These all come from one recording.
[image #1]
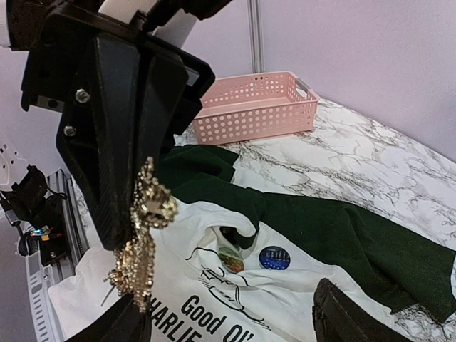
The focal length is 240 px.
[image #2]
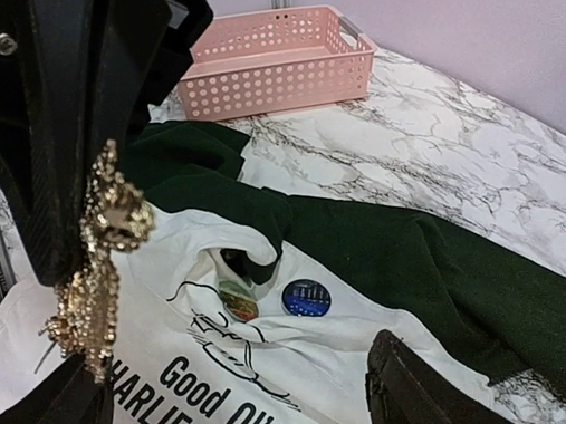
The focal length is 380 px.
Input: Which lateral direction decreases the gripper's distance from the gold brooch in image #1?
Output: Left
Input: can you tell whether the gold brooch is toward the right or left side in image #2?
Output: Left
